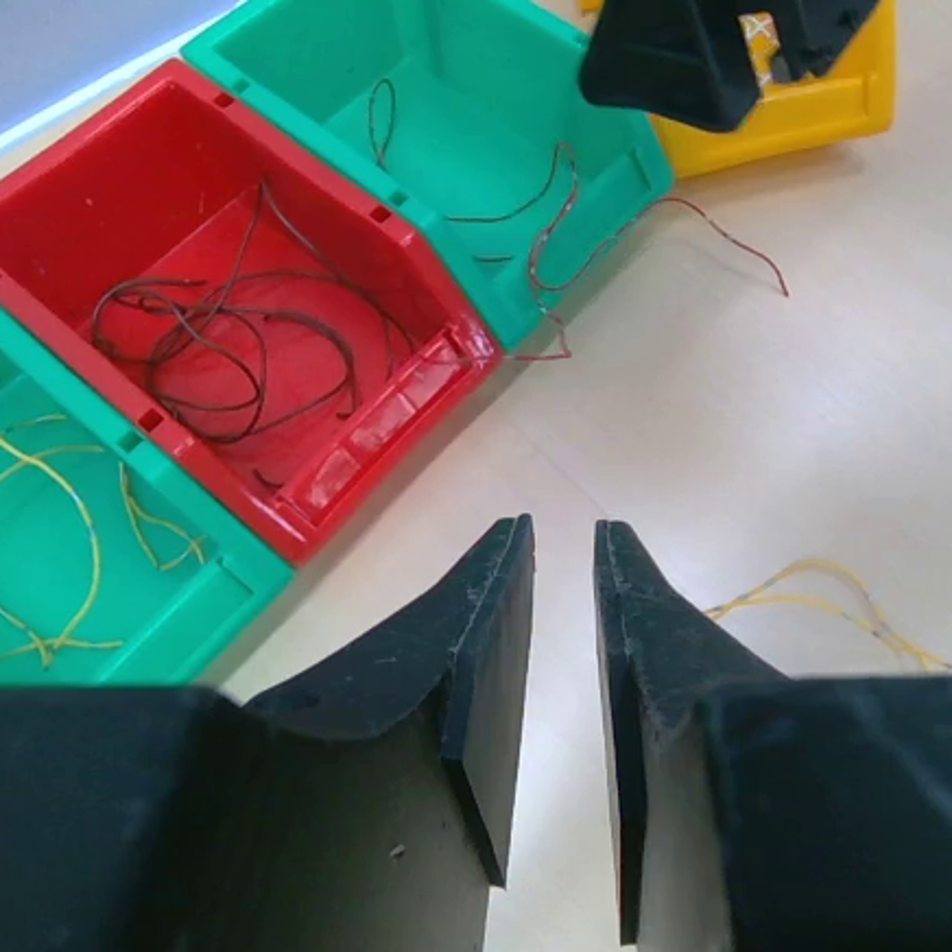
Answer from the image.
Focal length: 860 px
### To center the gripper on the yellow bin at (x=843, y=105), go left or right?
I'm going with right.

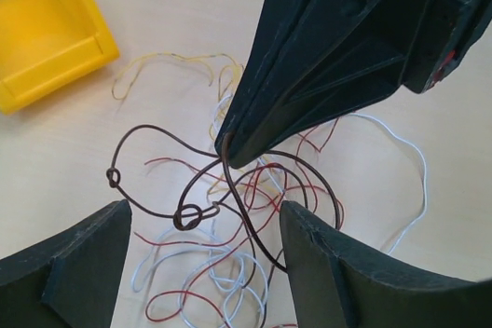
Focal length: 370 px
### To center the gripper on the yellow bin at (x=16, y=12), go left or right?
I'm going with left.

